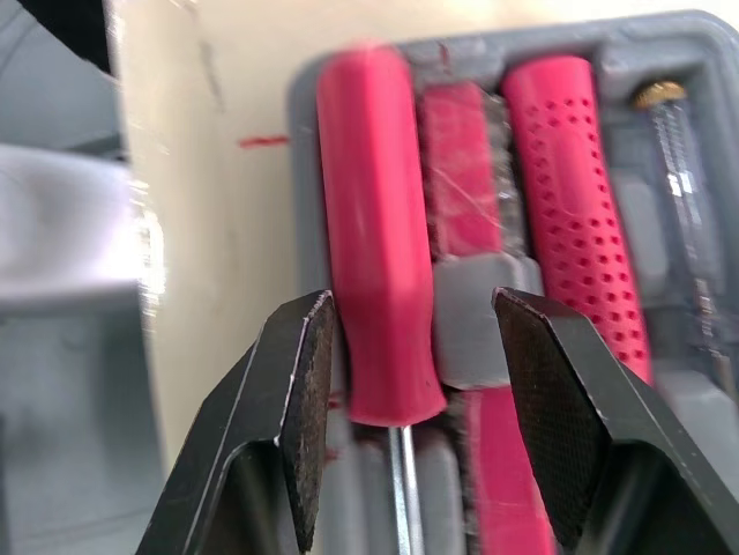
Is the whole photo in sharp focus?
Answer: No, parts are blurry
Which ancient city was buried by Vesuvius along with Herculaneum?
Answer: Pompeii
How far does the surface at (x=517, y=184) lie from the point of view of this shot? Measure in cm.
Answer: 11.4 centimetres
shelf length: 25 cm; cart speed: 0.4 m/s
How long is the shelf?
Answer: The shelf is 25 cm long.
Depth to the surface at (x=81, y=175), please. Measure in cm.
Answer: 24.0 centimetres
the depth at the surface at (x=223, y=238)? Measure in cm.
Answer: 13.3 centimetres
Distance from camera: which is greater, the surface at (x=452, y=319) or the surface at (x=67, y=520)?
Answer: the surface at (x=67, y=520)
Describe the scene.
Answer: Two dark gripper fingers reach over a grey molded tray holding tools with pinkish-red handles. One handle is smooth with a metal shaft, and another is covered in small dimples. The tray rests on a pale surface with a small red mark, and a blurry grey area lies to the left.
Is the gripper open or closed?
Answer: Open
